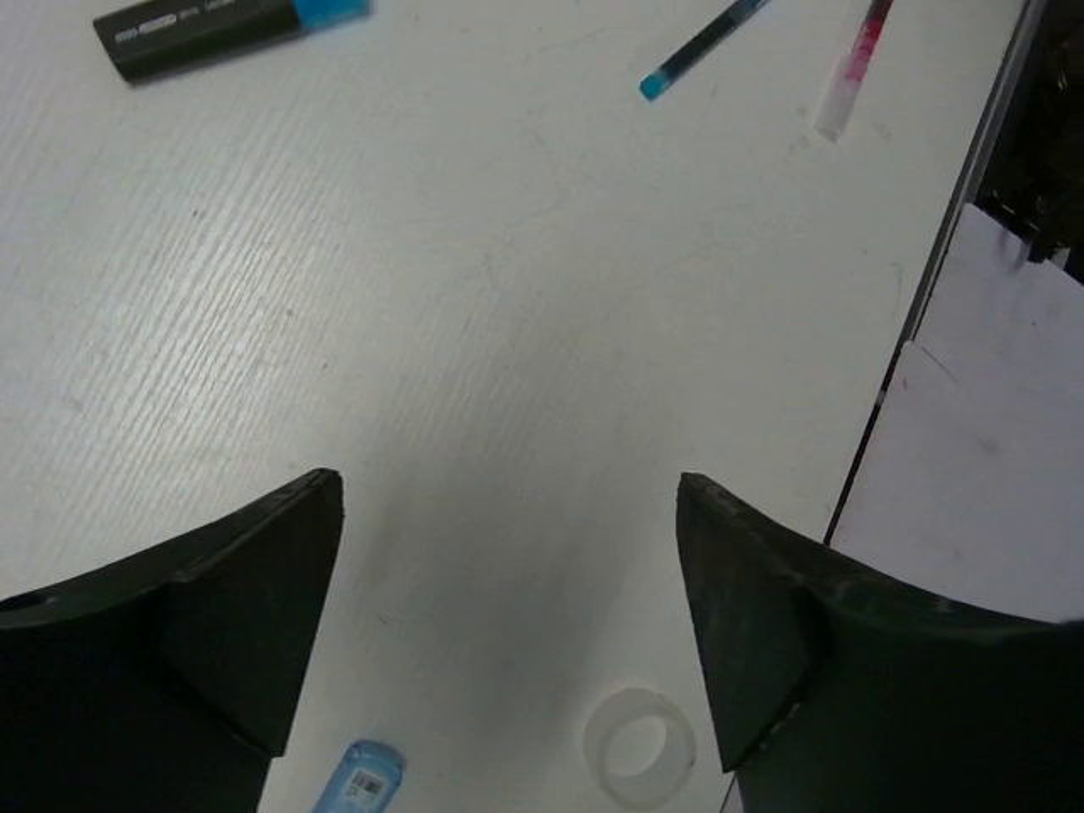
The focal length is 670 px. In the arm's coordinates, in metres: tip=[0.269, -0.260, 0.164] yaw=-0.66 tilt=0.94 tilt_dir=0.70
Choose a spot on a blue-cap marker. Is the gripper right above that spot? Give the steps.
Blue-cap marker: at (153, 38)
Going straight down, the gripper lands at: (422, 458)
Gap right in the image ≈ -0.108 m
Gap up in the image ≈ 0.163 m
Image right, in the arm's axes = (cos(yaw), sin(yaw)) = (cos(-0.66), sin(-0.66)) = (0.790, -0.613)
Image up, in the arm's axes = (-sin(yaw), cos(yaw)) = (0.613, 0.790)
Move = gap right × image right + gap up × image up = -0.108 × (0.790, -0.613) + 0.163 × (0.613, 0.790) = (0.015, 0.195) m
Goal = tip + move = (0.269, -0.260) + (0.015, 0.195) = (0.284, -0.065) m
Length of the move = √(0.015² + 0.195²) = 0.196 m
Lined up (within 0.02 m)? 0.196 ≥ 0.02, so no
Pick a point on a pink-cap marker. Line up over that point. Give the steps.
Pink-cap marker: at (837, 109)
Going straight down, the gripper lands at: (422, 458)
Gap right in the image ≈ 0.218 m
Gap up in the image ≈ 0.186 m
Image right, in the arm's axes = (cos(yaw), sin(yaw)) = (cos(-0.66), sin(-0.66)) = (0.790, -0.613)
Image up, in the arm's axes = (-sin(yaw), cos(yaw)) = (0.613, 0.790)
Move = gap right × image right + gap up × image up = 0.218 × (0.790, -0.613) + 0.186 × (0.613, 0.790) = (0.286, 0.013) m
Goal = tip + move = (0.269, -0.260) + (0.286, 0.013) = (0.555, -0.247) m
Length of the move = √(0.286² + 0.013²) = 0.286 m
Lined up already (within 0.02 m)? 0.286 ≥ 0.02, so no
